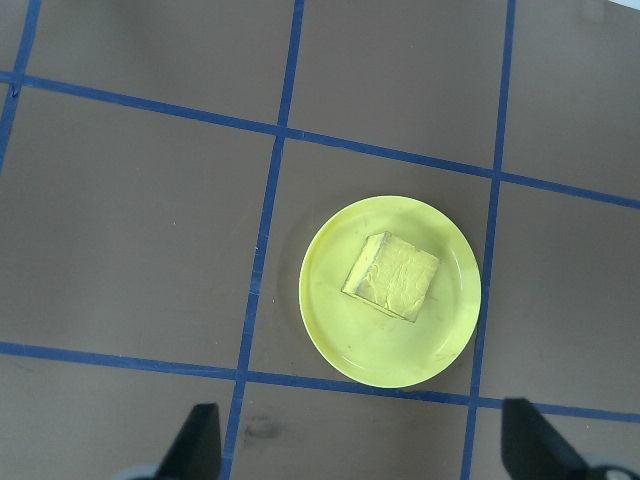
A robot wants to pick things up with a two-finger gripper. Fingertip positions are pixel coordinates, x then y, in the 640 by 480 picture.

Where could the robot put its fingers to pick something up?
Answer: [[373, 319], [405, 235]]

